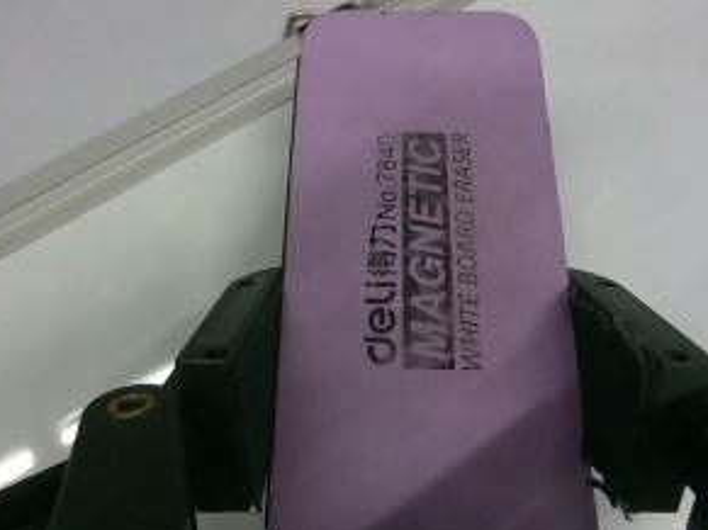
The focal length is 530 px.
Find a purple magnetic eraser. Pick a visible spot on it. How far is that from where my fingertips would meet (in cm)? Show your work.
Where the fingertips would meet: at (414, 327), depth ≈ 11.4 cm
Purple magnetic eraser: at (431, 492), depth ≈ 7.7 cm
Ahead = object depth − fingertip depth = 7.7 − 11.4 = -3.7 cm
Right of the fingertips ≈ -0.1 cm
Down from the fingertips ≈ 2.2 cm
Distance = √(ahead² + right² + down²) = √((-3.7)² + (-0.1)² + 2.2²) = 4.3 cm
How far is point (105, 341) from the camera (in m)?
0.121
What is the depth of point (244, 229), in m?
0.130
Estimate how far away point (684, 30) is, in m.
0.148
